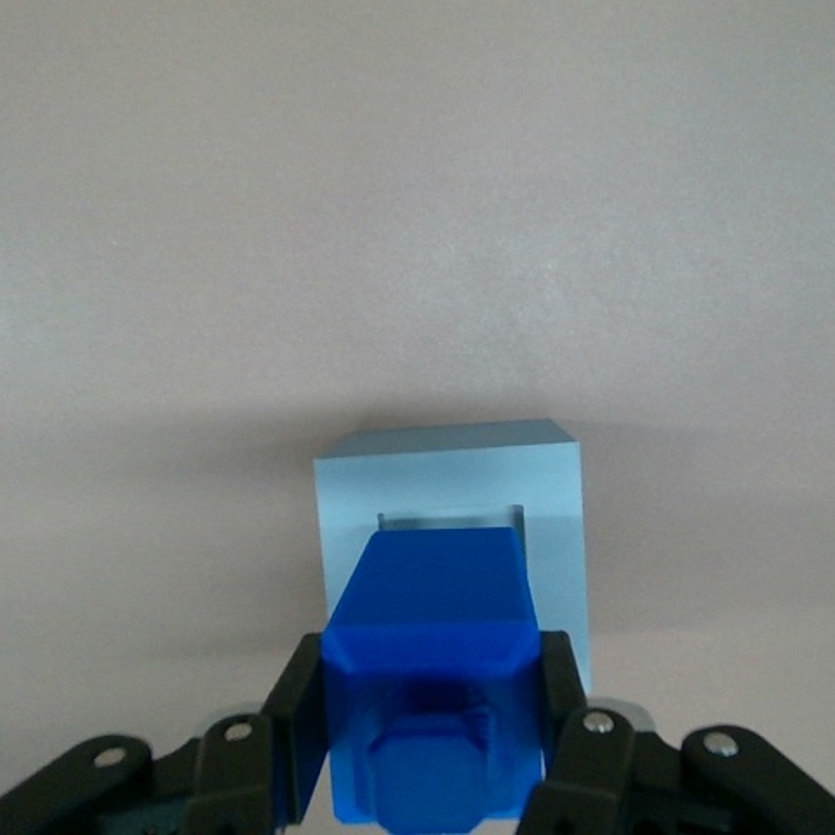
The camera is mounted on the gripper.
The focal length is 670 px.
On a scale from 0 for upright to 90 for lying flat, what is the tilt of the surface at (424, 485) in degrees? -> 89
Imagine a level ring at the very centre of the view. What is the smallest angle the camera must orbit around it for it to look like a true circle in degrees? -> 7
